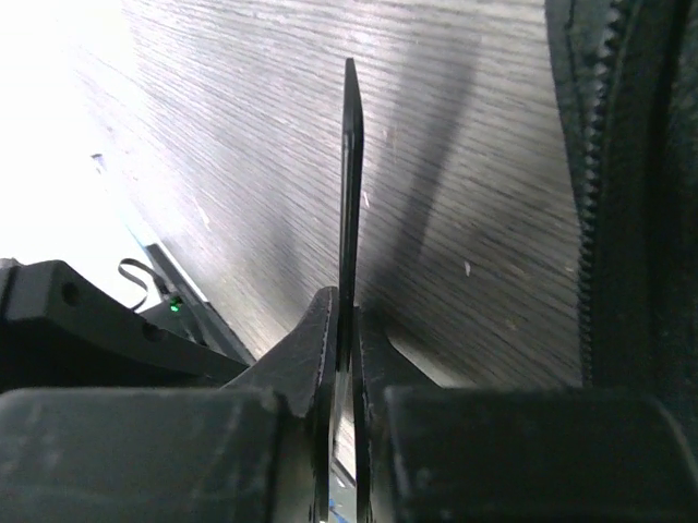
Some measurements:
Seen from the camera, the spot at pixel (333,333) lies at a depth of 0.114 m.
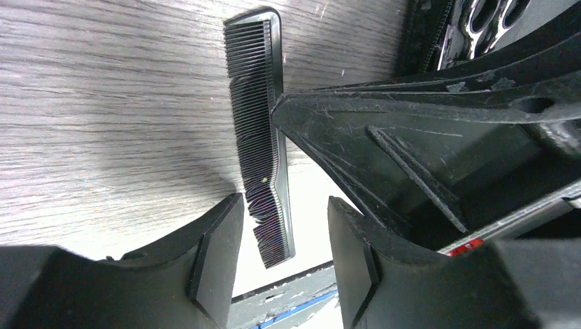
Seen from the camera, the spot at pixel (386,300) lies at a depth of 0.063 m.
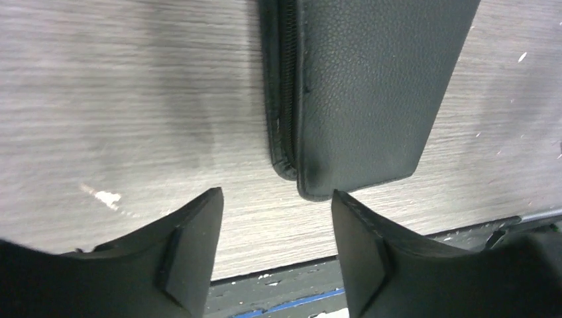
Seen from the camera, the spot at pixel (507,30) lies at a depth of 0.176 m.
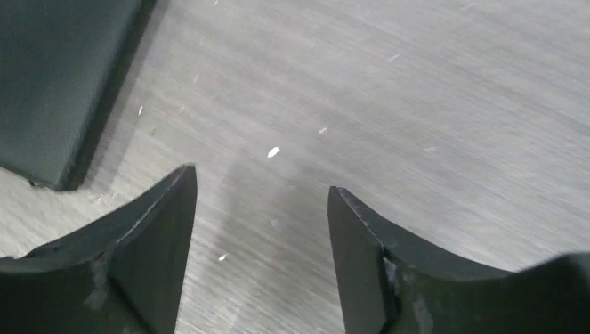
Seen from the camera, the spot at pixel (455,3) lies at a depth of 0.207 m.
